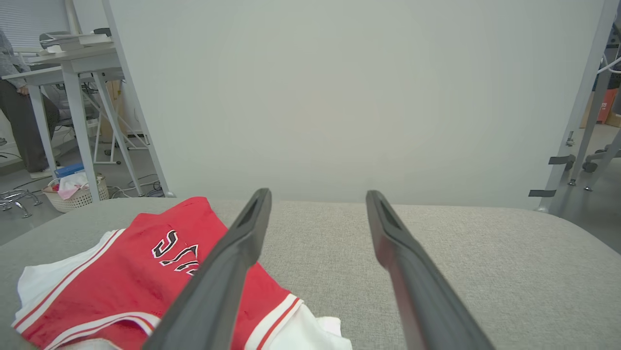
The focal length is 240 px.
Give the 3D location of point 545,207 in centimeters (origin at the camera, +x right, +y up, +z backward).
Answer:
(64.2, -9.2, -62.4)

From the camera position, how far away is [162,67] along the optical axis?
0.677 meters

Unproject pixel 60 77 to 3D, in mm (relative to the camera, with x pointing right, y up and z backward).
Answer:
(-1350, 524, -1219)

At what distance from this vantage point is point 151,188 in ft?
5.038

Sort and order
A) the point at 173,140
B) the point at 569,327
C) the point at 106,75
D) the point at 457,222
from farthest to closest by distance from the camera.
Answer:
1. the point at 106,75
2. the point at 173,140
3. the point at 457,222
4. the point at 569,327

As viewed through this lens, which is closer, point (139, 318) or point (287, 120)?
point (139, 318)

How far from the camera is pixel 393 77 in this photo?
1.864 ft

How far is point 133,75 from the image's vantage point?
2.329 ft

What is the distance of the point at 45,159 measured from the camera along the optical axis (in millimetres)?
2032

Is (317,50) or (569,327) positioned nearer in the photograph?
(569,327)

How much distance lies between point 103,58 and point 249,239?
1.213 m

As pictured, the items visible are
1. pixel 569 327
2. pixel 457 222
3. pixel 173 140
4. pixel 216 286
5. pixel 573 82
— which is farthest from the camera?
pixel 173 140

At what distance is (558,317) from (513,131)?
48.2 centimetres

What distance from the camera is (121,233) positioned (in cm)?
35.6

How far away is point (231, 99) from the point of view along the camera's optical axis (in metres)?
0.674

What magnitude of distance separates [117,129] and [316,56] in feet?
4.386

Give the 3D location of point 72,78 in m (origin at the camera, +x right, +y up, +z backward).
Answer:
(-1.003, 0.402, -0.957)

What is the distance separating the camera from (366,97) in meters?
0.600

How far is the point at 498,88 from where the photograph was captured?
53.3 cm

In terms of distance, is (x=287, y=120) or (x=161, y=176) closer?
(x=287, y=120)

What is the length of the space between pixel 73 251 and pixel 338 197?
0.602 metres

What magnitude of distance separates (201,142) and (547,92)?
36.22 inches

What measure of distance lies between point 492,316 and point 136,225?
525 millimetres
